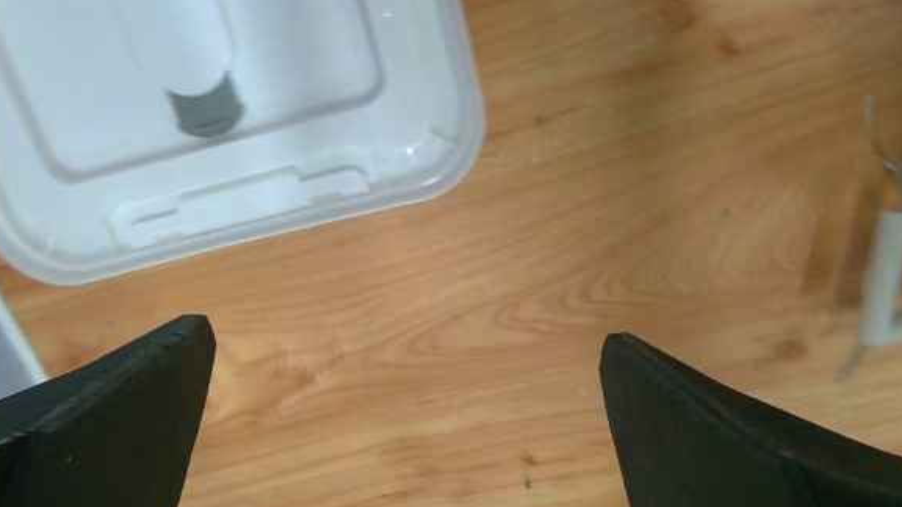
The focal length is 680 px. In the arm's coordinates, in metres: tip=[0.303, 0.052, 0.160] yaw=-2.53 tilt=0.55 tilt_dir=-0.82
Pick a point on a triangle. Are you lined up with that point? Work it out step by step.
Triangle: pixel (896, 280)
Going straight down, the gripper lands at: (436, 186)
Gap right in the image ≈ 0.200 m
Gap up in the image ≈ -0.035 m
Image right, in the arm's axes = (cos(yaw), sin(yaw)) = (cos(-2.53), sin(-2.53)) = (-0.819, -0.574)
Image up, in the arm's axes = (-sin(yaw), cos(yaw)) = (0.574, -0.819)
Move = gap right × image right + gap up × image up = 0.200 × (-0.819, -0.574) + (-0.035) × (0.574, -0.819) = (-0.184, -0.086) m
New position = tip + move = (0.303, 0.052) + (-0.184, -0.086) = (0.119, -0.034) m
Length of the move = √((-0.184)² + (-0.086)²) = 0.203 m
Lined up (within 0.02 m)? 0.203 ≥ 0.02, so no
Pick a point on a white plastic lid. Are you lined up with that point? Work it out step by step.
White plastic lid: pixel (44, 11)
Going straight down, the gripper lands at: (436, 186)
Gap right in the image ≈ -0.160 m
Gap up in the image ≈ 0.068 m
Image right, in the arm's axes = (cos(yaw), sin(yaw)) = (cos(-2.53), sin(-2.53)) = (-0.819, -0.574)
Image up, in the arm's axes = (-sin(yaw), cos(yaw)) = (0.574, -0.819)
Move = gap right × image right + gap up × image up = -0.160 × (-0.819, -0.574) + 0.068 × (0.574, -0.819) = (0.170, 0.036) m
New position = tip + move = (0.303, 0.052) + (0.170, 0.036) = (0.473, 0.088) m
Length of the move = √(0.170² + 0.036²) = 0.174 m
Lined up (within 0.02 m)? 0.174 ≥ 0.02, so no
